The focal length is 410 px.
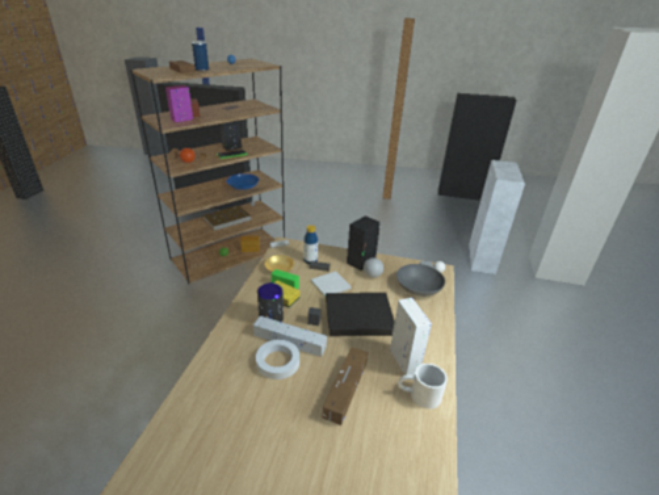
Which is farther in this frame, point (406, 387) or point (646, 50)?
point (646, 50)

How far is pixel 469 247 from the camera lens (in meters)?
2.744

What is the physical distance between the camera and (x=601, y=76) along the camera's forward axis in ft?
6.597

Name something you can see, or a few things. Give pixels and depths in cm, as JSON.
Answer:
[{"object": "bowl", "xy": [420, 280], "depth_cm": 139.0}, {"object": "box", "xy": [359, 314], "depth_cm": 119.7}]

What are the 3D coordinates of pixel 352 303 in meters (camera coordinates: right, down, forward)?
(0.068, 0.171, 1.235)

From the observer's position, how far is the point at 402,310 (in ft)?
3.336

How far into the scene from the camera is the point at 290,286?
128.6cm

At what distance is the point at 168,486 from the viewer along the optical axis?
78.9 centimetres

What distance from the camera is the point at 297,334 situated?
1.100 m

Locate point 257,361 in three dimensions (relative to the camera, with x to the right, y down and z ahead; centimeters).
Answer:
(-18.4, 29.3, 103.5)

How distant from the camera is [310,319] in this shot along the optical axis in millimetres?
1180

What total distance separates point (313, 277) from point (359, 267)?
166mm

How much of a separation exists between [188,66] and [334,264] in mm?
1175

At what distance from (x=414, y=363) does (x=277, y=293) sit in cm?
40.1

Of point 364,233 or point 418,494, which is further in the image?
point 364,233

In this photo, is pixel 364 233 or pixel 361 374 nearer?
pixel 361 374

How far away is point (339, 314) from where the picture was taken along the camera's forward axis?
1.193 metres

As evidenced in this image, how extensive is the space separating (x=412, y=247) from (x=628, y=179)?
1155 mm
